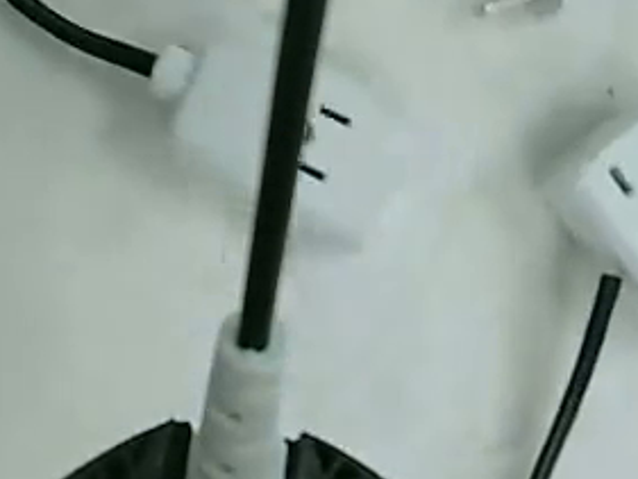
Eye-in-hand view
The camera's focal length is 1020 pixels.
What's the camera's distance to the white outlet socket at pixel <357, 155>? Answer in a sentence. The z-distance from the camera to the white outlet socket at pixel <357, 155> is 21.4 centimeters.
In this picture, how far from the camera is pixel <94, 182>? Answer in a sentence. In camera coordinates, pixel <94, 182> has a depth of 22.4 centimeters.
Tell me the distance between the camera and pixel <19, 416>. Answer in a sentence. The estimated depth of pixel <19, 416> from the camera is 22.0 centimeters.
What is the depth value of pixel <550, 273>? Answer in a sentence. The picture puts pixel <550, 273> at a depth of 23.2 centimeters.
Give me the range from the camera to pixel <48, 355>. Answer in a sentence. The estimated depth of pixel <48, 355> from the camera is 22.1 centimeters.
